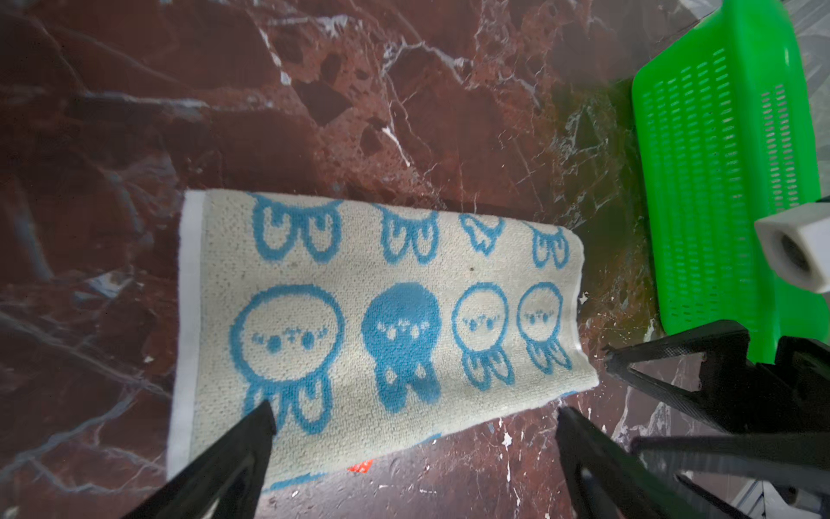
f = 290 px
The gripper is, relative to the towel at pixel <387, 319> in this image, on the right.
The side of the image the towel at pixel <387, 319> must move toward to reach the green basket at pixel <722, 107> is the right.
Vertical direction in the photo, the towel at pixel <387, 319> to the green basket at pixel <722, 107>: up.
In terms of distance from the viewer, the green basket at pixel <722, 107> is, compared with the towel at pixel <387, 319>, farther.
